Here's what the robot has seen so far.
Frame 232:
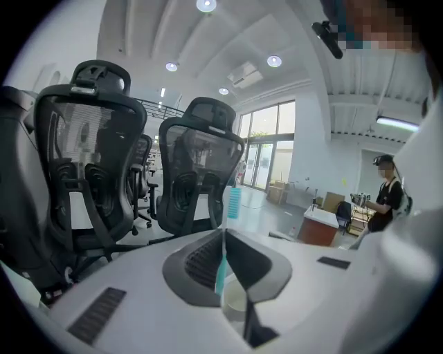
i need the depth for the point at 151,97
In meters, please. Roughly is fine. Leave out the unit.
3.8

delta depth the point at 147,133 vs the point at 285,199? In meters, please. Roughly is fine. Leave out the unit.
0.8

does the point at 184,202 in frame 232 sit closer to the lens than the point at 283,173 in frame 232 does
Yes

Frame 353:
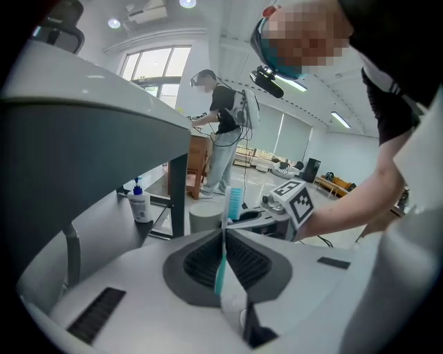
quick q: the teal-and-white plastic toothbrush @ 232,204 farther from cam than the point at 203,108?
No

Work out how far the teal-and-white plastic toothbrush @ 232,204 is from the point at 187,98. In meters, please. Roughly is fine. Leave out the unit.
4.1

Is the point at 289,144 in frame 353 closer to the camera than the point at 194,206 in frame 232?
No

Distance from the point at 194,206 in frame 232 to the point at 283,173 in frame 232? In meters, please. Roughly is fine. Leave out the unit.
4.2

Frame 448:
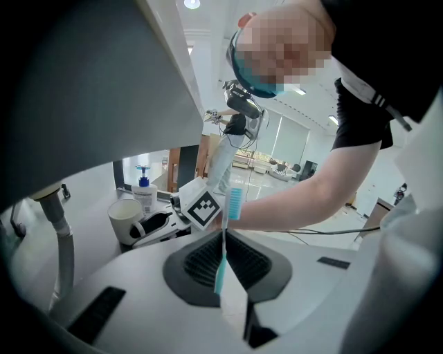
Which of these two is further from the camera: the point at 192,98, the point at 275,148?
point at 275,148

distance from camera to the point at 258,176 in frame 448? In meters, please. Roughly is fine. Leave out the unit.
3.2

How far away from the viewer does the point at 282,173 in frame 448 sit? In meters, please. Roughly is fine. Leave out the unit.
3.6

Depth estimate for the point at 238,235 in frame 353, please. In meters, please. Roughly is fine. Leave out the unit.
0.1

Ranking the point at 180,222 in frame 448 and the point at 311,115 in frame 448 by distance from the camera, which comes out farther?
point at 311,115 in frame 448

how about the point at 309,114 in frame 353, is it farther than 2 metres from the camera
Yes

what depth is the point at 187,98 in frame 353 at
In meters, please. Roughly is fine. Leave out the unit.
2.9

